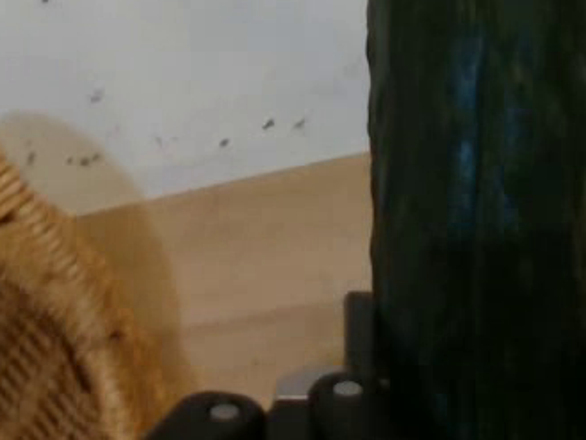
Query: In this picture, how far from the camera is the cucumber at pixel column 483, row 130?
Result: approx. 14.5 centimeters
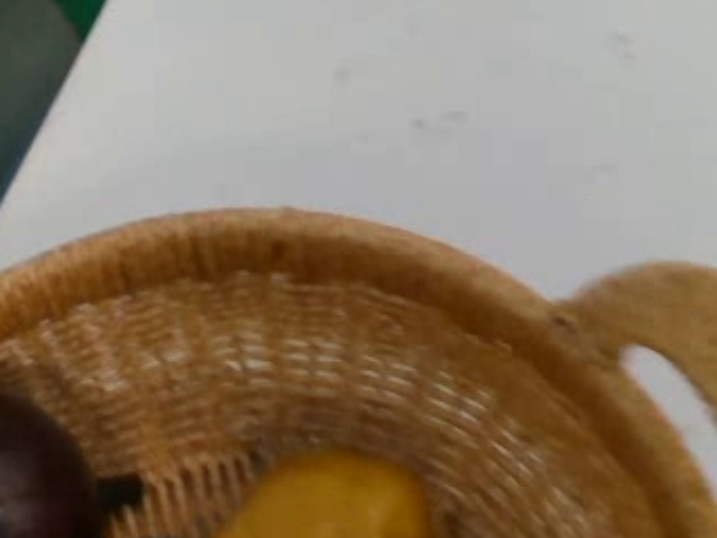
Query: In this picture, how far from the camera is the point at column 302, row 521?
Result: approx. 34.7 centimeters
